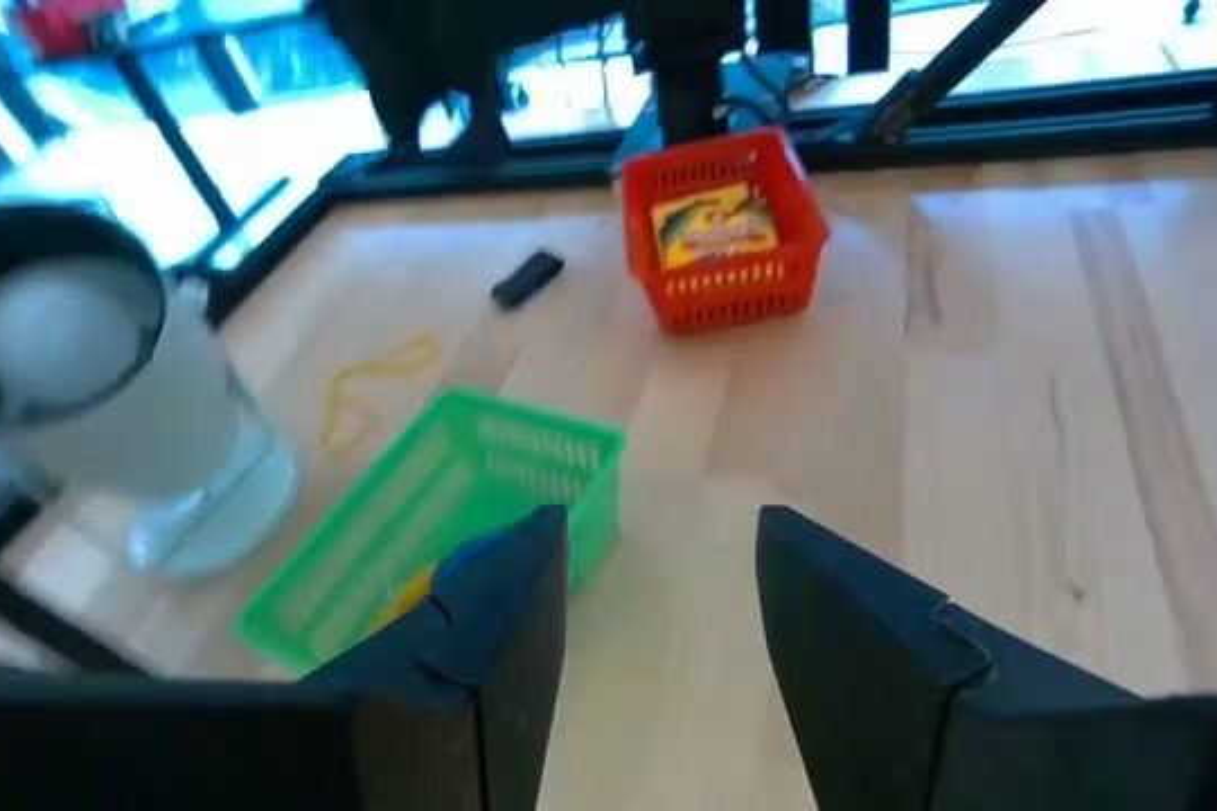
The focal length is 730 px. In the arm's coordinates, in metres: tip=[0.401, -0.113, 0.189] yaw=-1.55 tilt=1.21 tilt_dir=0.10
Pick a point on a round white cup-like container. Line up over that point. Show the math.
Round white cup-like container: pixel (70, 372)
Spot straight below the gripper: below the image
Error right in the image ≈ -0.256 m
Error up in the image ≈ 0.178 m
Image right, in the arm's axes = (cos(yaw), sin(yaw)) = (cos(-1.55), sin(-1.55)) = (0.021, -1.000)
Image up, in the arm's axes = (-sin(yaw), cos(yaw)) = (1.000, 0.021)
Move = error right · image right + error up · image up = -0.256 · (0.021, -1.000) + 0.178 · (1.000, 0.021) = (0.173, 0.260) m
Goal = tip + move = (0.401, -0.113) + (0.173, 0.260) = (0.574, 0.147) m
Length of the move = √(0.173² + 0.260²) = 0.312 m
Lined up to begin with (within 0.02 m)? 0.312 ≥ 0.02, so no
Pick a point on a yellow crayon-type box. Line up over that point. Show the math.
Yellow crayon-type box: pixel (711, 217)
Spot straight below the gripper: below the image
Error right in the image ≈ 0.040 m
Error up in the image ≈ 0.394 m
Image right, in the arm's axes = (cos(yaw), sin(yaw)) = (cos(-1.55), sin(-1.55)) = (0.021, -1.000)
Image up, in the arm's axes = (-sin(yaw), cos(yaw)) = (1.000, 0.021)
Move = error right · image right + error up · image up = 0.040 · (0.021, -1.000) + 0.394 · (1.000, 0.021) = (0.395, -0.032) m
Goal = tip + move = (0.401, -0.113) + (0.395, -0.032) = (0.796, -0.145) m
Length of the move = √(0.395² + (-0.032)²) = 0.396 m
Lined up to begin with (within 0.02 m)? 0.396 ≥ 0.02, so no
